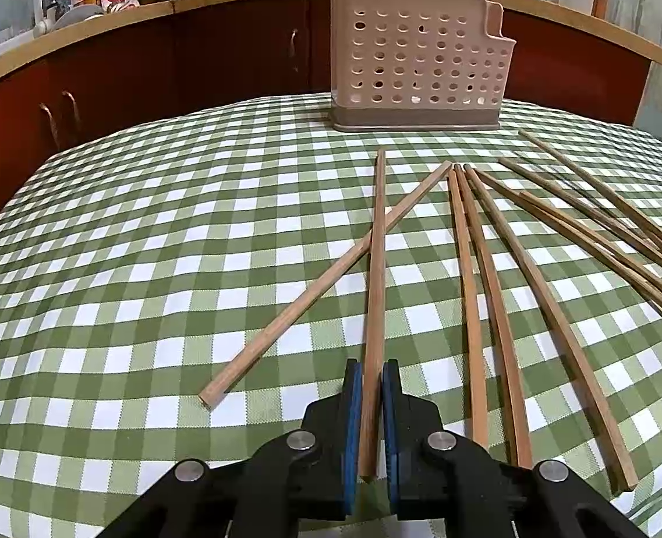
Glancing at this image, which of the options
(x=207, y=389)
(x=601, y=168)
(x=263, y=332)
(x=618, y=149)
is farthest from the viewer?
(x=618, y=149)

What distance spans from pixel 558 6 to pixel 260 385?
2.507 ft

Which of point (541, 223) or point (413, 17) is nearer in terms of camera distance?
point (541, 223)

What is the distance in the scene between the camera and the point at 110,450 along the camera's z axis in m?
0.111

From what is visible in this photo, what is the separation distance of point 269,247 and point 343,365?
0.086 m

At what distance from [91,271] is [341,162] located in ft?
0.653

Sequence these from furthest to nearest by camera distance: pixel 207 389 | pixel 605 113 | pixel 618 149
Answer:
pixel 605 113
pixel 618 149
pixel 207 389

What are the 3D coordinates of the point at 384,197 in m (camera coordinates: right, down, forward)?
(0.034, -0.046, 0.226)

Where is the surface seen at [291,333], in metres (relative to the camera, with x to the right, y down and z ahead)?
(-0.017, 0.028, 0.154)

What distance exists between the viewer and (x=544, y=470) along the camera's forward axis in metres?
0.056

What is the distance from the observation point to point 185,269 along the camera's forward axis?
187mm

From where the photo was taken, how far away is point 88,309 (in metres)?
0.166

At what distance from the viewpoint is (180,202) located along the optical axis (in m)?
0.240

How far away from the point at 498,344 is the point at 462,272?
0.046 metres

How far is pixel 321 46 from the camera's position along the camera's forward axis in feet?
2.138

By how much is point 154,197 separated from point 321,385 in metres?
0.203

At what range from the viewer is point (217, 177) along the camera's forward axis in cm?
26.5

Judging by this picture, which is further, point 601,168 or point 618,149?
point 618,149

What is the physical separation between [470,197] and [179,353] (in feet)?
0.657

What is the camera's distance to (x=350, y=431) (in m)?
0.080

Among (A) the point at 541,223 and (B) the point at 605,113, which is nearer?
(A) the point at 541,223

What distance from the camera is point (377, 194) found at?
22.9 cm

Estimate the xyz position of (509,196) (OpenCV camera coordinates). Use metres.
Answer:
(0.128, -0.054, 0.233)
